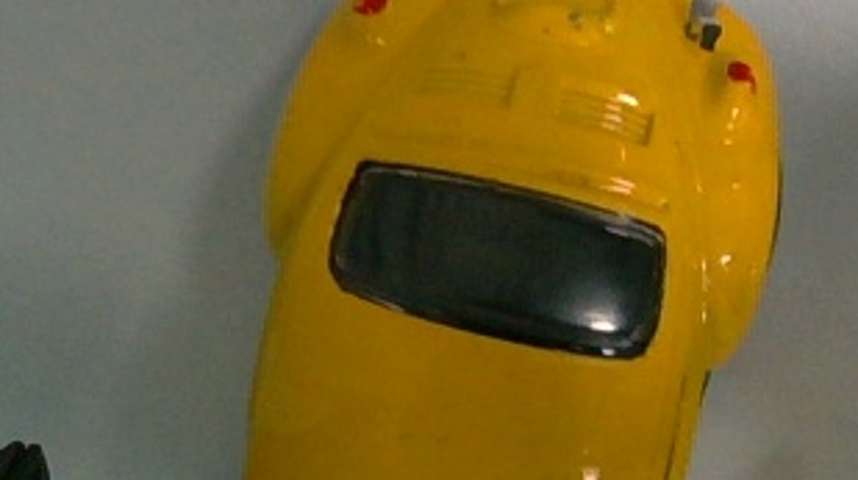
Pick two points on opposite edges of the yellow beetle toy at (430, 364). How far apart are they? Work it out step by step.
True span ≈ 3.6 cm
Edge pixels: (264, 320), (696, 435)
Apparent span = sqrt((696 - 264)^2 + (435 - 320)^2) = 447 px
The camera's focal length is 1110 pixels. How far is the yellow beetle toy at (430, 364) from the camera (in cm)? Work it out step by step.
Distance = focal length * true span / apparent span = 1110 * 3.6 / 447 = 8.9 cm
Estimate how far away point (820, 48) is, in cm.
10.1
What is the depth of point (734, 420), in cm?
11.5
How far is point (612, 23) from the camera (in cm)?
8.7
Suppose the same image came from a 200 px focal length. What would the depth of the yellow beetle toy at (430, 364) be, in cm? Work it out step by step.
Distance = focal length * true span / apparent span = 200 * 3.6 / 447 = 1.6 cm
